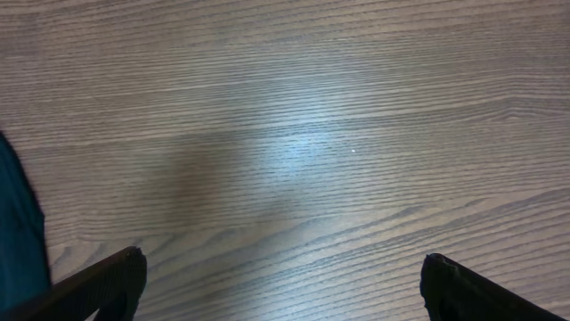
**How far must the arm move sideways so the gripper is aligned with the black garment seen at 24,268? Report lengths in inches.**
Looks like 8.9 in left.

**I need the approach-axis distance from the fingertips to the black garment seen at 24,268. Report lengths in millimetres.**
Around 111 mm forward.

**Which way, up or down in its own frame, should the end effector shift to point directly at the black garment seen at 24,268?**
The gripper should go down.

